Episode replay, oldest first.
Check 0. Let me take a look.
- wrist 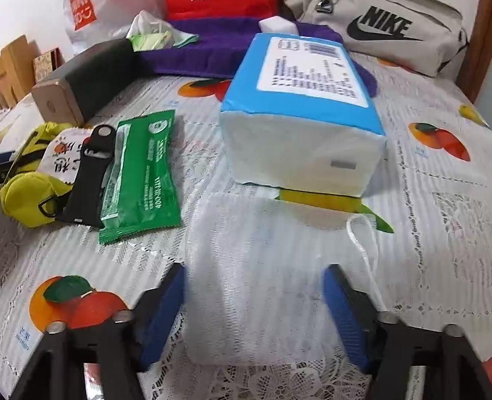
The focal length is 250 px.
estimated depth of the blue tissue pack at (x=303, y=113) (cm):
11.3
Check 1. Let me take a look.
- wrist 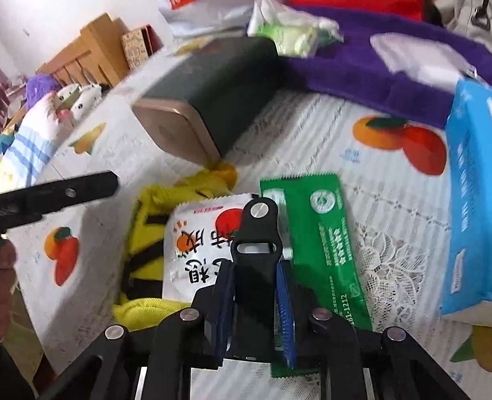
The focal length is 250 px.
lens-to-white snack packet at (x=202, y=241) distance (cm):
13.8
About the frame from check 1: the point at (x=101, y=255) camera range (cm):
18.5
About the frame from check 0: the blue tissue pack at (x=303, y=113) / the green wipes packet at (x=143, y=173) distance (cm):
11.0
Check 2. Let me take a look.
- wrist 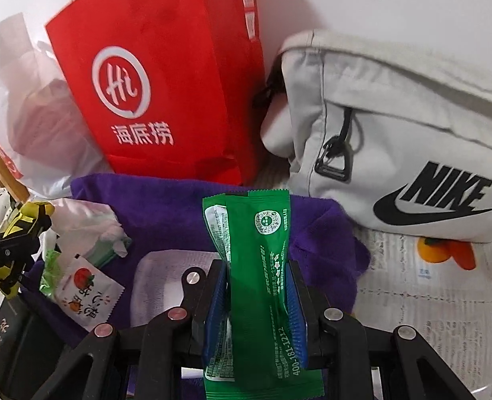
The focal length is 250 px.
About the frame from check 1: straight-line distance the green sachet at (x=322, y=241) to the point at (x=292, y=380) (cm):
8.3
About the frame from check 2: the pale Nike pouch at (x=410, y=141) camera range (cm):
15.8
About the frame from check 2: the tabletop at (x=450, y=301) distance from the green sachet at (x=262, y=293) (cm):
20.3
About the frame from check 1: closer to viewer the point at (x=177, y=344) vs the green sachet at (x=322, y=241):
point at (x=177, y=344)
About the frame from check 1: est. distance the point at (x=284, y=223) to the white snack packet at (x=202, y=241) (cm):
4.9
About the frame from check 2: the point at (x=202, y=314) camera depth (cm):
7.6
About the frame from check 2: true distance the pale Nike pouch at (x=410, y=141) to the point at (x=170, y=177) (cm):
25.9
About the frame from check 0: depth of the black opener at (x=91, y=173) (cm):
15.0
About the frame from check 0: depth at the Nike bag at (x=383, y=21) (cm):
28.9
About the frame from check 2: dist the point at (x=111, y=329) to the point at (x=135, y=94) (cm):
22.4
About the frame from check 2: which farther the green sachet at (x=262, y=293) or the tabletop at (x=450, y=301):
tabletop
